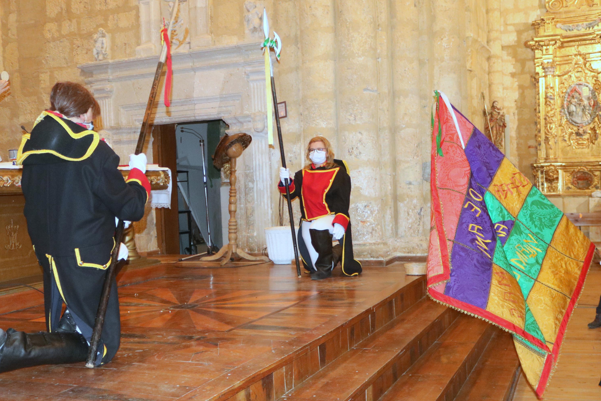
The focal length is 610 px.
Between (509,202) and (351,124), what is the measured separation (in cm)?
396

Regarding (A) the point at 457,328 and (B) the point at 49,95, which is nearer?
(A) the point at 457,328

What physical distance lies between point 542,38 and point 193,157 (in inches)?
272

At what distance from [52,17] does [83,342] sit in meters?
7.90

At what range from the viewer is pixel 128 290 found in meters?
5.81

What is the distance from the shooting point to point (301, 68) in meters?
8.10

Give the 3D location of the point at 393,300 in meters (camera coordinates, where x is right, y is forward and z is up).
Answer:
(0.79, 5.16, -0.85)

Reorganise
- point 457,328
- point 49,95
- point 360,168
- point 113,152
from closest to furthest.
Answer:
point 113,152 → point 457,328 → point 360,168 → point 49,95

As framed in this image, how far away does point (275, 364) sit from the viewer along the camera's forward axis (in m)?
3.19

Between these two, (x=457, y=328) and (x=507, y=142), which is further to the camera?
(x=507, y=142)

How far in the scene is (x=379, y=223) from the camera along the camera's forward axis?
7.50 metres

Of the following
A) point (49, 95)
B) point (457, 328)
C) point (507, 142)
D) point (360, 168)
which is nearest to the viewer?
point (457, 328)

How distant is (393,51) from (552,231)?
179 inches

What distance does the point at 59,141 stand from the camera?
309 cm

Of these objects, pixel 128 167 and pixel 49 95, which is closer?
pixel 128 167

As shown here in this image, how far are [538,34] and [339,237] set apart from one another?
7582 mm

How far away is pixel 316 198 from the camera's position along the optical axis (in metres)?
6.37

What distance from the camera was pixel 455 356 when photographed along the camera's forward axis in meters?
4.73

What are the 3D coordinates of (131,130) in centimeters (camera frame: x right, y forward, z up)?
(-248, 923, 102)

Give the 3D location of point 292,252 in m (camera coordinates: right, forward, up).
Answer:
(-0.10, 7.36, -0.62)

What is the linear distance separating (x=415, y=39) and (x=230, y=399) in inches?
239

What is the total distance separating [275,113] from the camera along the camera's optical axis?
6.59 m

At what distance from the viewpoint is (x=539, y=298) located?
140 inches
